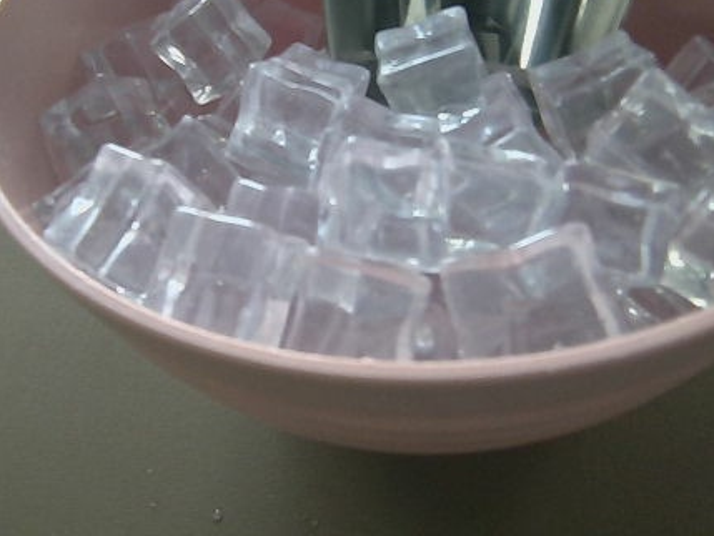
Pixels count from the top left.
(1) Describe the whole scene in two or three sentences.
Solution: A pink, rounded bowl sits on a dull grey-green surface and is filled with clear, ice-like cubes. A shiny metallic object stands among the cubes at the back, partly cut off by the top of the picture.
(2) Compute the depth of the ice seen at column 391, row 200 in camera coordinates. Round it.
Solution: approximately 19 cm
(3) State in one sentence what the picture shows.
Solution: The picture shows a close view of a pink bowl full of transparent cubes, with a shiny metal object behind them.
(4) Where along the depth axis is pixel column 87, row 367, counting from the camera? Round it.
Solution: approximately 25 cm
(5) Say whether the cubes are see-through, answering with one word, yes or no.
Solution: Yes
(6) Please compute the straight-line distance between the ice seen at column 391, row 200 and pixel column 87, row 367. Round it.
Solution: approximately 13 cm
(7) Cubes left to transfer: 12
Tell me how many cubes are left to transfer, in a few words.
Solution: 12 cubes
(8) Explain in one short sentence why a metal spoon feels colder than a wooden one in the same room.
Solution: Metal conducts heat away from your hand faster than wood does.
